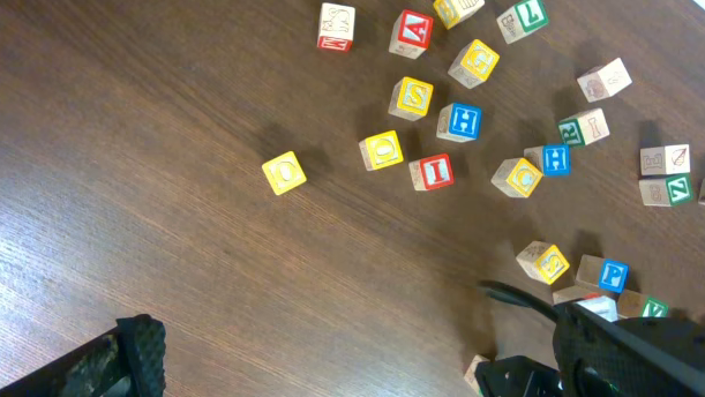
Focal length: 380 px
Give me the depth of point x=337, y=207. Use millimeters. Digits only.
371
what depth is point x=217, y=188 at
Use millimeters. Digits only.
350
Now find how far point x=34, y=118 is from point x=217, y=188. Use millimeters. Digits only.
166
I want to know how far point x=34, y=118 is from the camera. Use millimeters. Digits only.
321
